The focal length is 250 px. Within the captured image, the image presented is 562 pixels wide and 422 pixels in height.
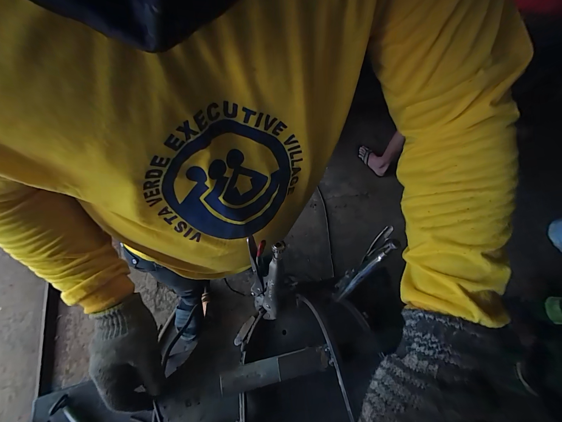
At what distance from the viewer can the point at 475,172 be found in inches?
8.39

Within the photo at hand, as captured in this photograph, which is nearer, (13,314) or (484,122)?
(484,122)

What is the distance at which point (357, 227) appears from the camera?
1.59 m

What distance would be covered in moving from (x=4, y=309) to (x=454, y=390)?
1553mm

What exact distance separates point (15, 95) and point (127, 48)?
67mm

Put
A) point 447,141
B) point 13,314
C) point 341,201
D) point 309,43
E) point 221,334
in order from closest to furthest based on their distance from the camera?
point 309,43 < point 447,141 < point 221,334 < point 13,314 < point 341,201

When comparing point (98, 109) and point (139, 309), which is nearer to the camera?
point (98, 109)

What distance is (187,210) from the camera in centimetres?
27.7

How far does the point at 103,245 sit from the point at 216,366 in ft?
0.77

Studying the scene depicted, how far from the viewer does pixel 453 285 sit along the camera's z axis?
0.20m

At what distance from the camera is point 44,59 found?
0.453ft

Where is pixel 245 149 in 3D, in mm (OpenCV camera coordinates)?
(-35, -60, 250)

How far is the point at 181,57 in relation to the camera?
16.7 cm

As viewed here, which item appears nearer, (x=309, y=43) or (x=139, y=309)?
(x=309, y=43)

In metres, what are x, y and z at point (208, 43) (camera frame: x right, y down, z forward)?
(-0.048, -0.111, 0.168)

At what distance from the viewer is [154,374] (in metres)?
0.34

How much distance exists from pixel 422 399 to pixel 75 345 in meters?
1.33

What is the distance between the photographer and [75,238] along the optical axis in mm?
313

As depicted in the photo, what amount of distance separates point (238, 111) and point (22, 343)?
1.41 metres

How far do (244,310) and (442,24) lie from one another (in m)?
0.42

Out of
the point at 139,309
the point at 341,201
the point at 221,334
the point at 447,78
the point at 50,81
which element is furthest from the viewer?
the point at 341,201

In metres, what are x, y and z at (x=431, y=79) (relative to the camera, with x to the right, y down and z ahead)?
(0.128, -0.111, 0.216)

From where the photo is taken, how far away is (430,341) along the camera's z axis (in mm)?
197
